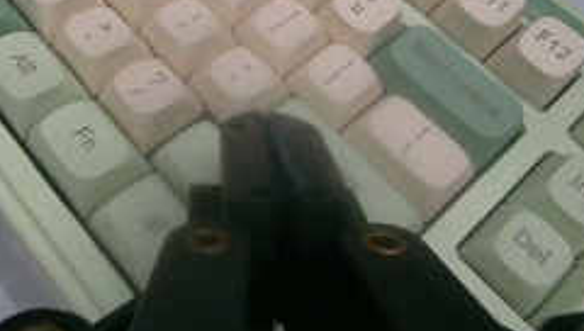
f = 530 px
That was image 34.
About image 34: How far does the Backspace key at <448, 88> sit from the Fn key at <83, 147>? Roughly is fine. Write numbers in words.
eight centimetres
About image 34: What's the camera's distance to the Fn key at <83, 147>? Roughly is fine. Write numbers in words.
ten centimetres
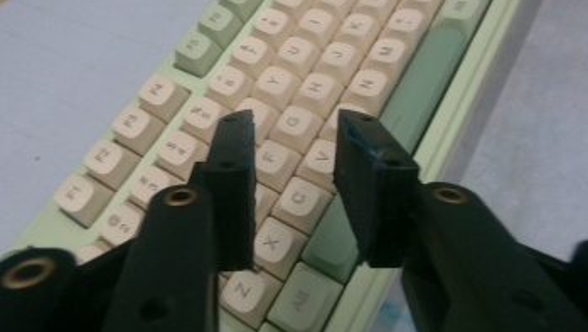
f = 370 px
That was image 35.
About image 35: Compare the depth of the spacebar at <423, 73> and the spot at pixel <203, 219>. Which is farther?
the spacebar at <423, 73>
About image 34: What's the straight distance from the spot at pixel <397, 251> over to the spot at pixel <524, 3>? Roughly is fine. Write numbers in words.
ten centimetres
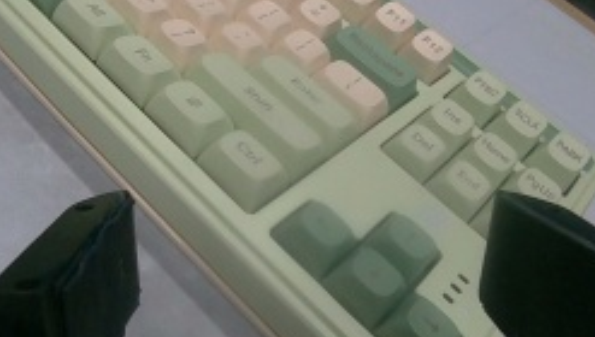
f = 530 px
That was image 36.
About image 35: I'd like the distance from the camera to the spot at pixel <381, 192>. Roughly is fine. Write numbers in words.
eight centimetres
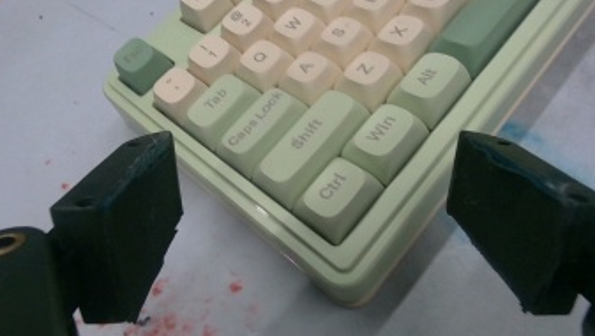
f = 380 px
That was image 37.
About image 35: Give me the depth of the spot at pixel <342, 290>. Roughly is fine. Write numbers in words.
thirteen centimetres
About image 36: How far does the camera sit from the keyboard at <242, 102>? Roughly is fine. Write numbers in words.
sixteen centimetres
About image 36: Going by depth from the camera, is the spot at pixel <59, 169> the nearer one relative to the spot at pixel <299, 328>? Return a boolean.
false
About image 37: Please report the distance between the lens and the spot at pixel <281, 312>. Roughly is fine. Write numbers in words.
thirteen centimetres
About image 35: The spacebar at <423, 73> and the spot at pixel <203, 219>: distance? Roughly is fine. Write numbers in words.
twelve centimetres
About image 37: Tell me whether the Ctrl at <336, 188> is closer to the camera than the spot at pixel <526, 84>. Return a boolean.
true
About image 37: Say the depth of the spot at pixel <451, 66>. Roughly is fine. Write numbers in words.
twelve centimetres
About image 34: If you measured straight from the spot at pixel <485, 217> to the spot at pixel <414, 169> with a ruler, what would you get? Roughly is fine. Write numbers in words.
two centimetres
